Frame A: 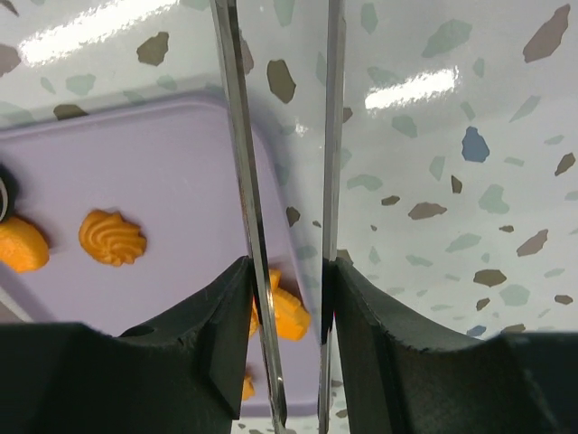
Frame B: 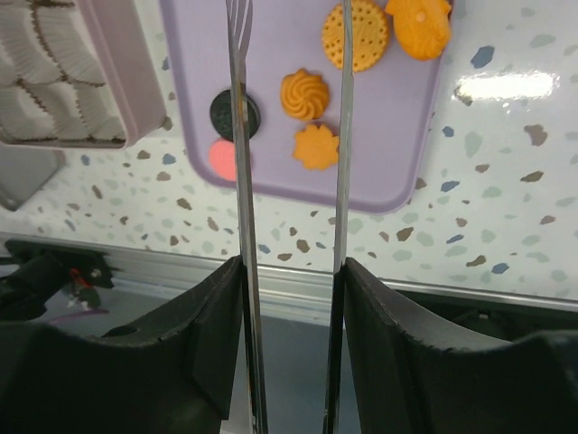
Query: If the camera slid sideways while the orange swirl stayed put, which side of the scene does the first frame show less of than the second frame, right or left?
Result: left
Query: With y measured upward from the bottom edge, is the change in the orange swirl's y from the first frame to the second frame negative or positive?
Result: positive
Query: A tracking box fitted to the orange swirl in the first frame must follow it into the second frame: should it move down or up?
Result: up
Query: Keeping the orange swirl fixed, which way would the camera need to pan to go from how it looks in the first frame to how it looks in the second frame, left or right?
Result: left
